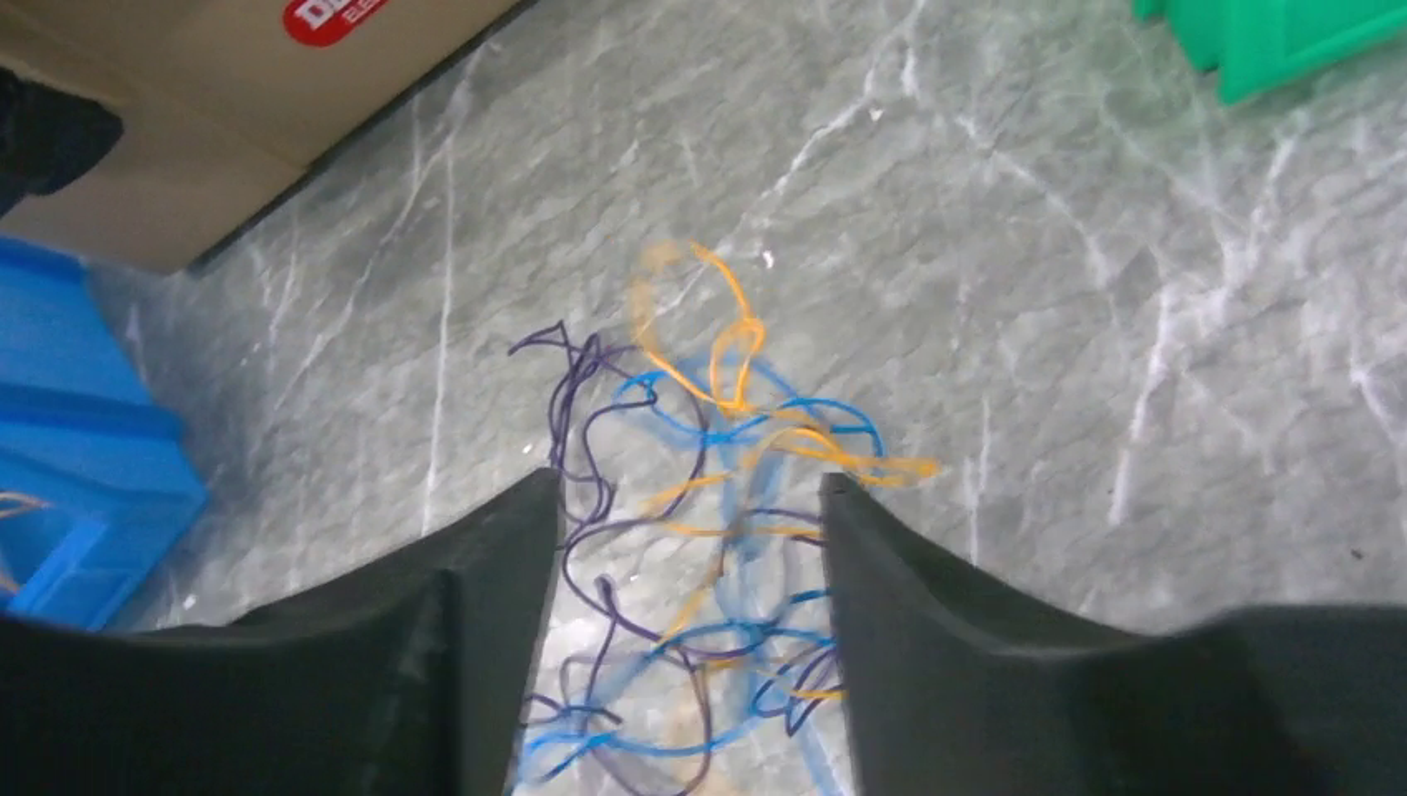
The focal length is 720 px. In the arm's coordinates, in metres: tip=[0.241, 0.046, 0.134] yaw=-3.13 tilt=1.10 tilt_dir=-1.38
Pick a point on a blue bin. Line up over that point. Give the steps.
Blue bin: pixel (90, 443)
Spot straight below the gripper: (819, 508)
Error right in the picture ≈ -0.320 m
Error up in the picture ≈ 0.031 m
Picture right, in the arm's axes = (cos(yaw), sin(yaw)) = (cos(-3.13), sin(-3.13)) = (-1.000, -0.012)
Picture up, in the arm's axes = (-sin(yaw), cos(yaw)) = (0.012, -1.000)
Move = error right × picture right + error up × picture up = -0.320 × (-1.000, -0.012) + 0.031 × (0.012, -1.000) = (0.320, -0.027) m
New position = tip + move = (0.241, 0.046) + (0.320, -0.027) = (0.561, 0.019) m
Distance to move = √(0.320² + (-0.027)²) = 0.321 m
Lined up before the move (within 0.02 m)? 0.321 ≥ 0.02, so no
